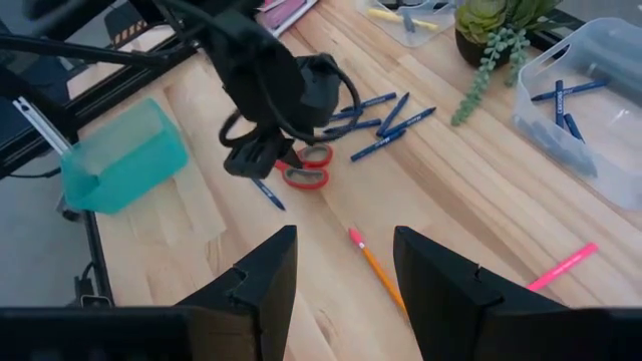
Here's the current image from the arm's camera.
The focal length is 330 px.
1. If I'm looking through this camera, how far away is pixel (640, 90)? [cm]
39.4 centimeters.
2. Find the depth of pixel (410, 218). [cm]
41.0 centimeters.
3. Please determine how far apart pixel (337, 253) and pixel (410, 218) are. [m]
0.102 meters.
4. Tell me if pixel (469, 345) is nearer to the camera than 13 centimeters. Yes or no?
Yes.
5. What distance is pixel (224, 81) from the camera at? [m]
0.251 meters.
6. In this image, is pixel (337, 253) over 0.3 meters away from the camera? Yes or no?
Yes.
